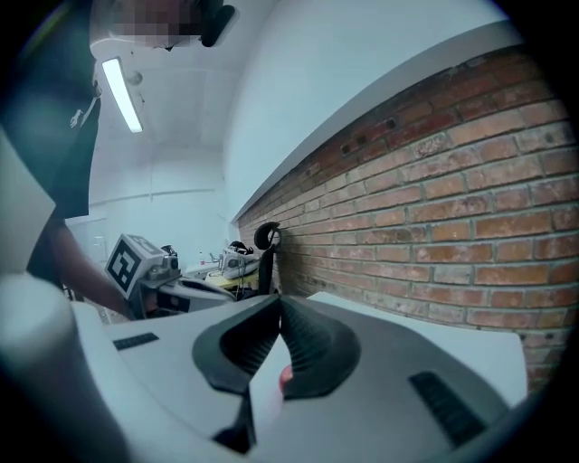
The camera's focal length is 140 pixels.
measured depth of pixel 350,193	477 millimetres
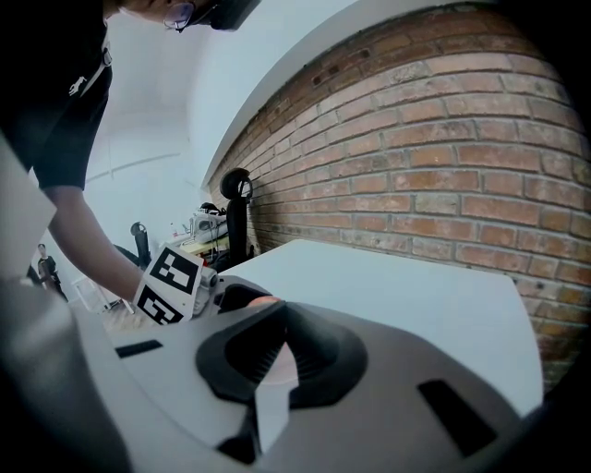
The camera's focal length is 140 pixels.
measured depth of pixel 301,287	337 millimetres
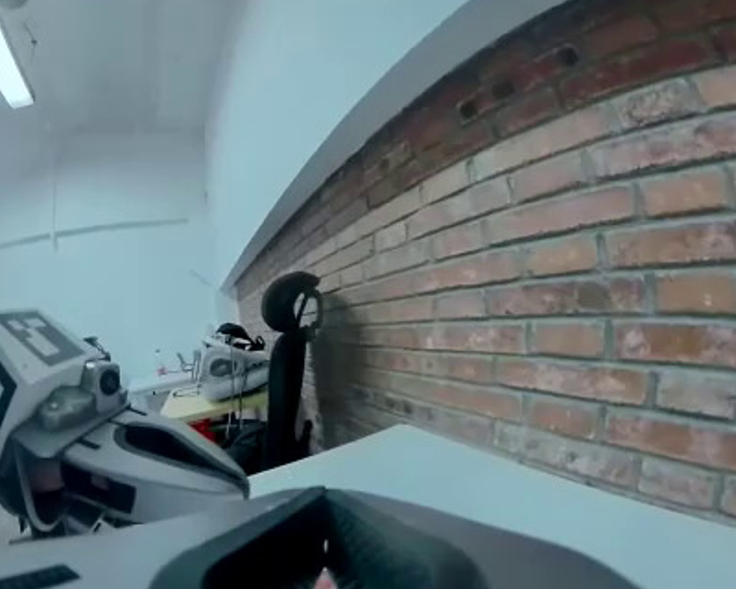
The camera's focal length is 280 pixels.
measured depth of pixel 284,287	677 millimetres
